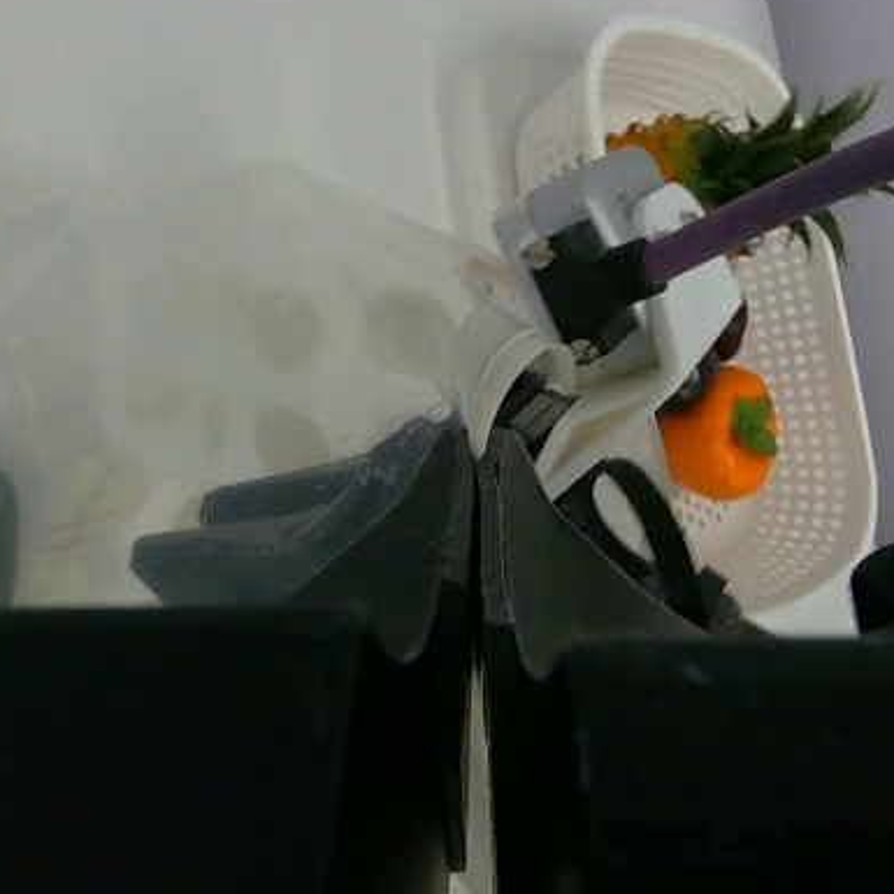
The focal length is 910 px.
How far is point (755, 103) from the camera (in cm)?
62.6
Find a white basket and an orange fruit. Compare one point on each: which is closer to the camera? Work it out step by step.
White basket: pixel (788, 539), depth ~ 61.2 cm
Orange fruit: pixel (721, 442), depth ~ 55.0 cm
Compare the depths: 55.0 < 61.2
Answer: orange fruit
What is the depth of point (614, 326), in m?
0.163
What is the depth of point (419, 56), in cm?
51.6
